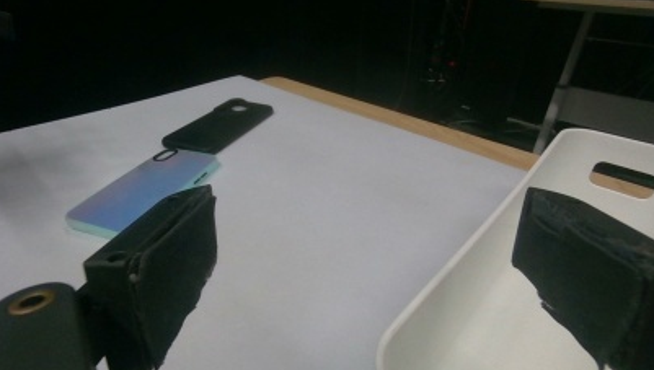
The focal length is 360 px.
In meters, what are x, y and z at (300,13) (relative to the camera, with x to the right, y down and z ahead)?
(-0.112, -0.739, 1.525)

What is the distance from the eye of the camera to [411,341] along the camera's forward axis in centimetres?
14.8

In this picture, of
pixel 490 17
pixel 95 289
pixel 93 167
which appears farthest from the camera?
pixel 490 17

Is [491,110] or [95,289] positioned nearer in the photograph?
[95,289]

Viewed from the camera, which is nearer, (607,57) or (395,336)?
(395,336)

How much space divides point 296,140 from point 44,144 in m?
0.318

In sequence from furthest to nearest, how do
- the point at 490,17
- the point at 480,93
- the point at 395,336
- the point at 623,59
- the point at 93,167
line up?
the point at 480,93
the point at 490,17
the point at 623,59
the point at 93,167
the point at 395,336

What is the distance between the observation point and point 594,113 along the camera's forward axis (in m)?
1.423

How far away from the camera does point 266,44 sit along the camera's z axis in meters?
1.504

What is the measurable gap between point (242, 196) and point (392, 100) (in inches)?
54.34

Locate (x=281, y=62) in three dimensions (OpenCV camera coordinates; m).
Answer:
(-0.214, -0.574, 1.662)

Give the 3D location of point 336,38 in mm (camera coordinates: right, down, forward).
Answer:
(43, -642, 1548)

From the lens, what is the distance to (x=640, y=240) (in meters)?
0.066

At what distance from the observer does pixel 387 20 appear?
143.4cm

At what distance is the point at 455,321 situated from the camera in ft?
0.657

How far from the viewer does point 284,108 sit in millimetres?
560

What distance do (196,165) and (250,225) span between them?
11.7 centimetres

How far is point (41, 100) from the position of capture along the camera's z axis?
920 millimetres

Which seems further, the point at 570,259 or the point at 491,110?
the point at 491,110

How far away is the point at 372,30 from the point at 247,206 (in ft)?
4.411

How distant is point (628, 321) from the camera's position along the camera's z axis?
6.1 centimetres

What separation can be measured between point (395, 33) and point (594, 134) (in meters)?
1.326

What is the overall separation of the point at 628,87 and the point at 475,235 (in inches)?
69.53
